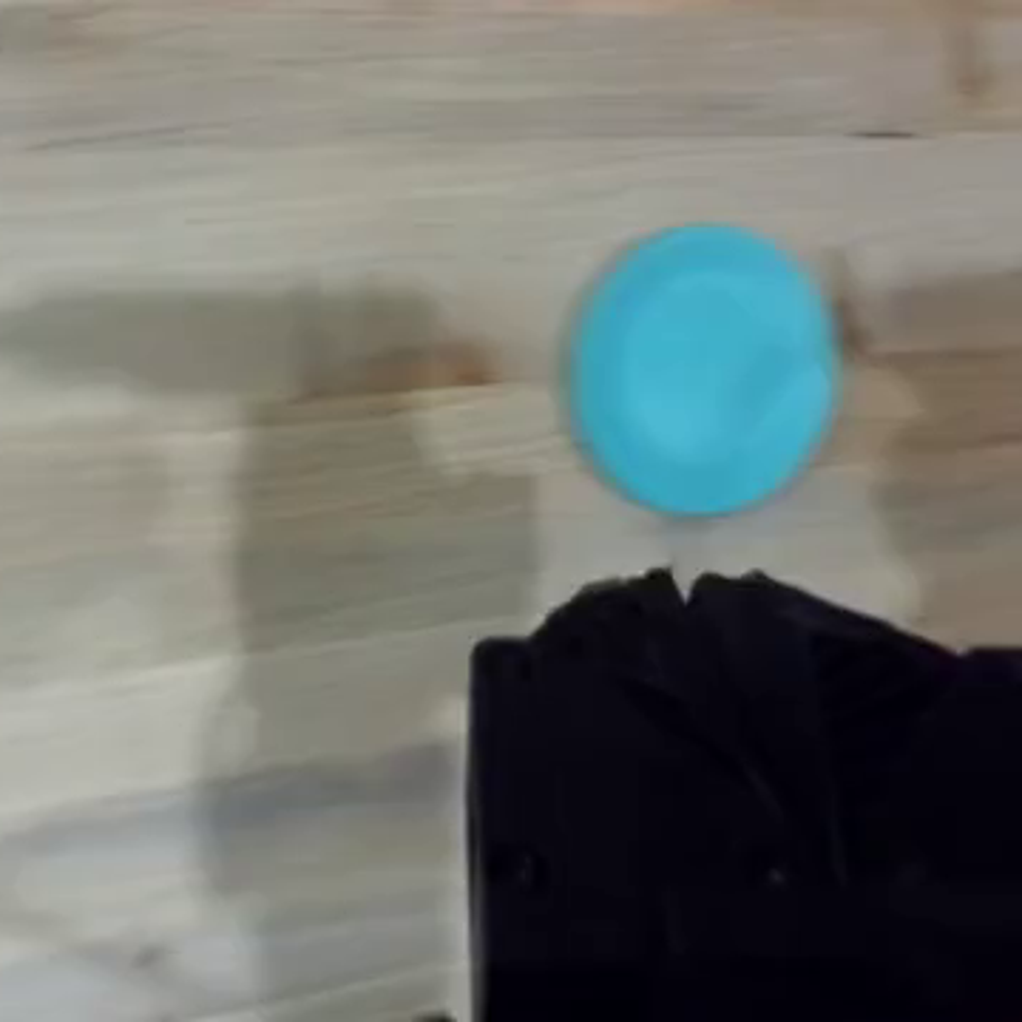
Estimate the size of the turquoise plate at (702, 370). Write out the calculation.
True size: about 11.5 cm
Edges: (699, 228), (699, 515)
Size in pixels = 515 - 228 = 287 px
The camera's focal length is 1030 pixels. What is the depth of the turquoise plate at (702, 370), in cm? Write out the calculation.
Distance from the camera = focal length * true size / size in pixels = 1030 * 11.5 / 287 = 41.3 cm
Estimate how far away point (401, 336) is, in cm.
39.1
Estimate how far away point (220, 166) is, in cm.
36.9
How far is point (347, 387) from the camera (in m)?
0.39
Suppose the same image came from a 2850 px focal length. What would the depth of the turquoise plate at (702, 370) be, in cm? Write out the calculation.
Distance from the camera = focal length * true size / size in pixels = 2850 * 11.5 / 287 = 114.2 cm
